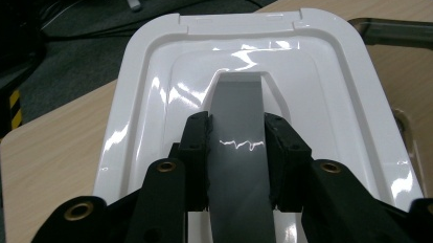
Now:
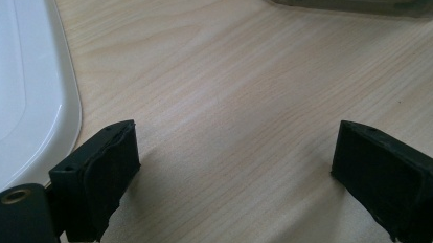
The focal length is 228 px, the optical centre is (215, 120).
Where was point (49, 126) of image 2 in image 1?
out of view
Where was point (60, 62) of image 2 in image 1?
out of view
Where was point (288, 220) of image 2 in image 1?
out of view
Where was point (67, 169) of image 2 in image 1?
on the gripper
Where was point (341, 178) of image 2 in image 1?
on the gripper
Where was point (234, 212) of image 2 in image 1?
out of view
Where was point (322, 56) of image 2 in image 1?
out of view
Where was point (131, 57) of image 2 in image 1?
out of view
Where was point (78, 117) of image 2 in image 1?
out of view
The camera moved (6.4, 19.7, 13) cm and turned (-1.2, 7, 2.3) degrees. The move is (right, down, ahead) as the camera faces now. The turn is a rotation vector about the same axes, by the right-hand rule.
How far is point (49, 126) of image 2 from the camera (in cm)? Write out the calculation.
Match in image 1: out of view, so can't triangulate
Depth by eye ~ 10.0 cm
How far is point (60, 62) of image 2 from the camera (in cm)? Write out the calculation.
Match in image 1: out of view, so can't triangulate
Depth by eye ~ 12.1 cm
